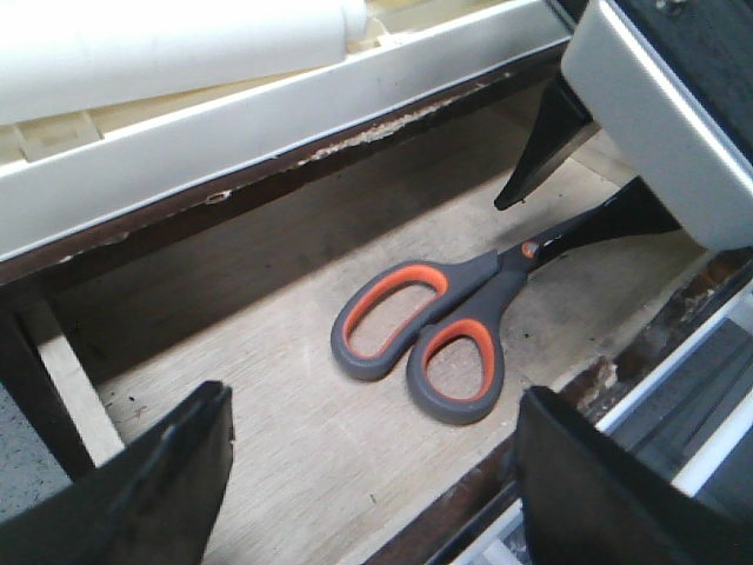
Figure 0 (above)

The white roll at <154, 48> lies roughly 12.5 centimetres from the fingertips.
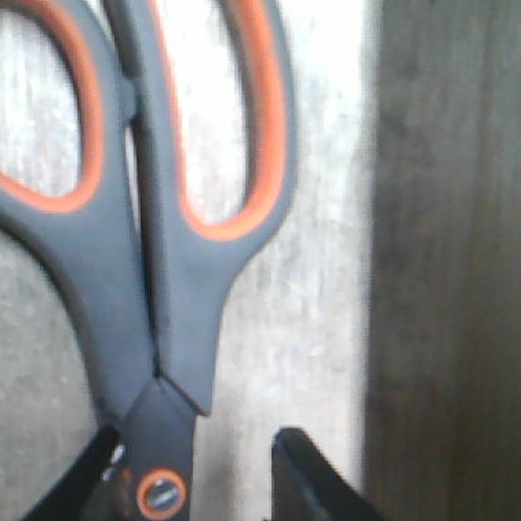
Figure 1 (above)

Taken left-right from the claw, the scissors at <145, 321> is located 1.5 centimetres left.
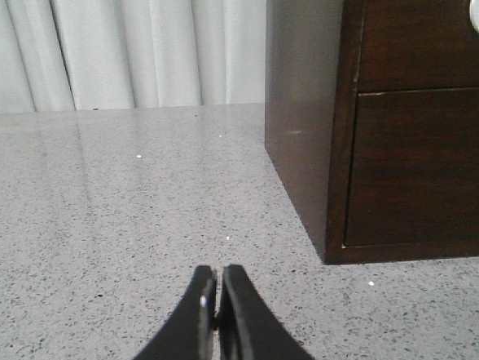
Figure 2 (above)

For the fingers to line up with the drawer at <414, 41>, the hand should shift 10.7 centimetres right.
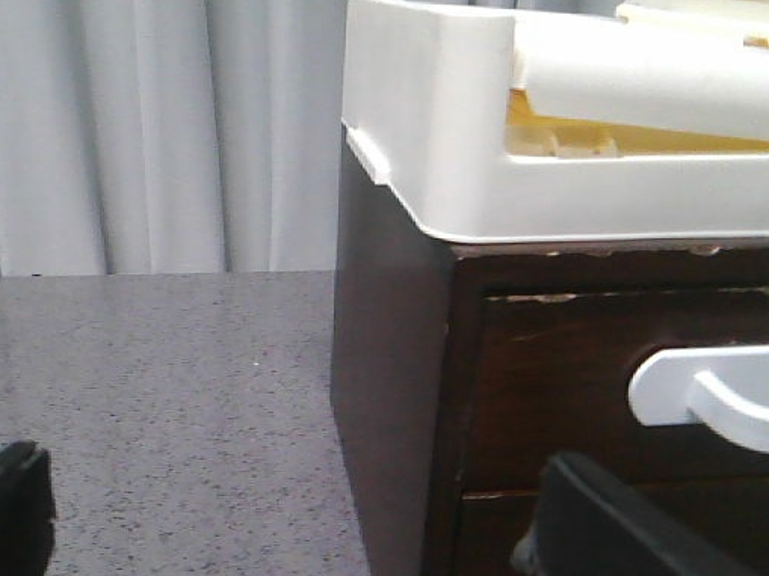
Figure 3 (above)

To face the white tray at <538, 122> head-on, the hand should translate 8.0 centimetres right and 3.7 centimetres up.
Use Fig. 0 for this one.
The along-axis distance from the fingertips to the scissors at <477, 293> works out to 15.6 centimetres.
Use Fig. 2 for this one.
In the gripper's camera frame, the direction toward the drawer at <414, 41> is up.
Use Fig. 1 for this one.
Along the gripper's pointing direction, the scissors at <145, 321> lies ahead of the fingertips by 2.6 centimetres.
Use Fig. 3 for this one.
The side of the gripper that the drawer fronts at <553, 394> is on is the right.
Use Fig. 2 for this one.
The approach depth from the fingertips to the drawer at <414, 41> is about 13.1 centimetres.
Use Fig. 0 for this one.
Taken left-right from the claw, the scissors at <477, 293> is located 5.0 centimetres right.
